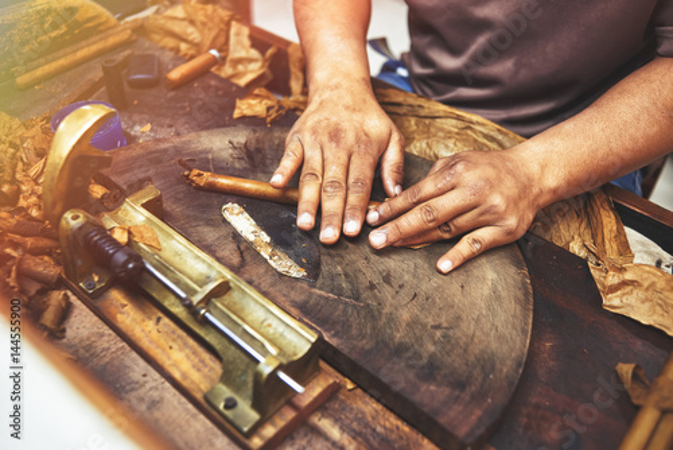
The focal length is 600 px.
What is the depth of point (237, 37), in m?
0.788
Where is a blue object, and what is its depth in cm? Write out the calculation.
Position in the image: (102, 134)
Edge pixels: (59, 111), (125, 139)
Span in pixels = √((125 - 59)² + (139 - 111)²) = 72 px
Real span ≈ 7.1 cm
Depth = focal length × real span / span in pixels = 600 × 7.1 / 72 = 59.2 cm
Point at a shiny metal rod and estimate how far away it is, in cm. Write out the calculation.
Position in the image: (221, 326)
Edge pixels: (143, 262), (302, 392)
Span in pixels = √((302 - 143)² + (392 - 262)²) = 205 px
Real span ≈ 14.8 cm
Depth = focal length × real span / span in pixels = 600 × 14.8 / 205 = 43.3 cm
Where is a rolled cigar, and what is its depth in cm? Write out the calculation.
Position in the image: (246, 187)
Edge pixels: (185, 175), (377, 205)
Span in pixels = √((377 - 185)² + (205 - 175)²) = 194 px
Real span ≈ 17.5 cm
Depth = focal length × real span / span in pixels = 600 × 17.5 / 194 = 54.1 cm
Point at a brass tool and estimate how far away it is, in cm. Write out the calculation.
Position in the image: (175, 280)
Edge pixels: (49, 156), (291, 394)
Span in pixels = √((291 - 49)² + (394 - 156)²) = 339 px
Real span ≈ 24.5 cm
Depth = focal length × real span / span in pixels = 600 × 24.5 / 339 = 43.4 cm
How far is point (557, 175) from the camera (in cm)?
55.5
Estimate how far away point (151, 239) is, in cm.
47.6
